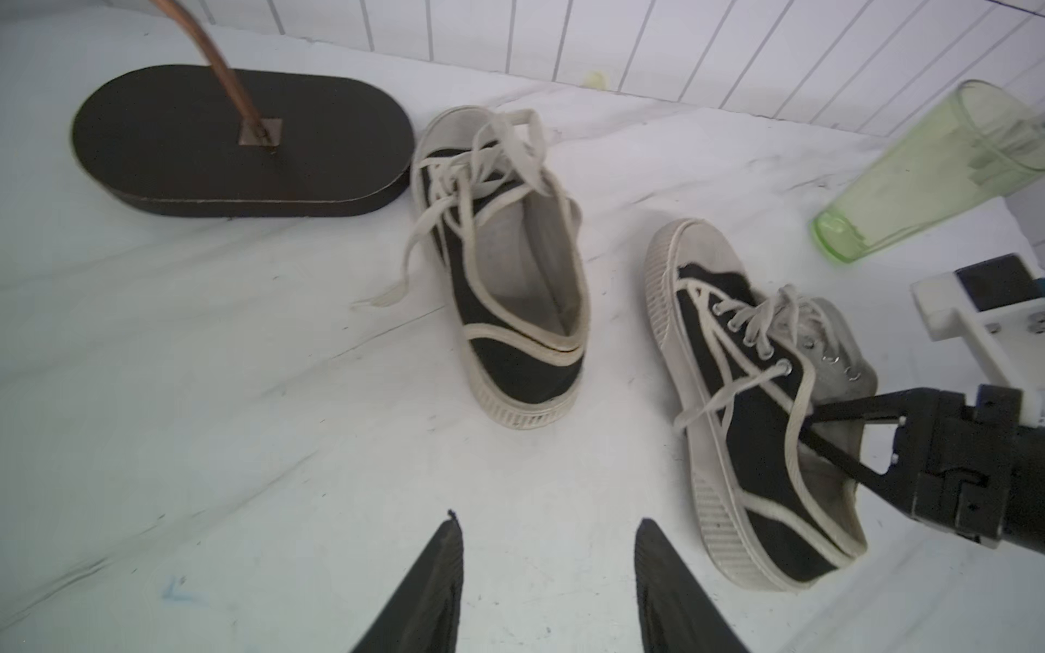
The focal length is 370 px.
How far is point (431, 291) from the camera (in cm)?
27.2
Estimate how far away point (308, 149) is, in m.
0.27
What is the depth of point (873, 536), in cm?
28.3
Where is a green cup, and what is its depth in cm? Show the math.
Pixel: (927, 180)
Endpoints: (909, 130), (947, 219)
Size in the image = √((947 − 909)² + (219 − 130)²) = 97 px
Physical size ≈ 7.6 cm
Distance from the camera = focal length × physical size / size in the image = 370 × 7.6 / 97 = 29.0 cm
